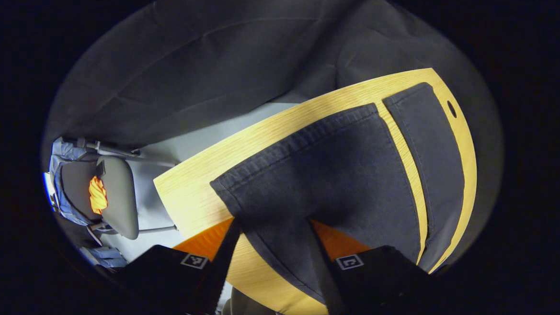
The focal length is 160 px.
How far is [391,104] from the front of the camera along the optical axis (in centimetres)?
16.8

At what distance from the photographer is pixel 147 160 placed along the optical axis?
2.274 ft

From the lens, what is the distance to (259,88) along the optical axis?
695 millimetres

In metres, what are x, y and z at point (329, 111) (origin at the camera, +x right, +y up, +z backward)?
(0.059, 0.061, -0.166)

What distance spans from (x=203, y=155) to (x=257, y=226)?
10.9cm

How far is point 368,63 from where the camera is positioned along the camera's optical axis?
1.623ft

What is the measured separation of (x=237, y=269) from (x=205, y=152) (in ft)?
0.608

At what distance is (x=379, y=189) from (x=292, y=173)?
11.6 cm

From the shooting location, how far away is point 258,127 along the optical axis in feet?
0.532

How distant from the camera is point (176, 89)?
492mm

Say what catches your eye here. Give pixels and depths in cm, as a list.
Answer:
- cuff [296,140]: 16.1 cm

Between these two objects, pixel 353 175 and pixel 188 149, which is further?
pixel 188 149

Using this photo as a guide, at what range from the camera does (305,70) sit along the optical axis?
63.8 cm

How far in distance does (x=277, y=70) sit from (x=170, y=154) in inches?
39.93

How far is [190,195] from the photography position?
15.3 cm

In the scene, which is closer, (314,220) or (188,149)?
(314,220)

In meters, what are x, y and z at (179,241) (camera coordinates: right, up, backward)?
(-0.806, -0.784, -0.877)
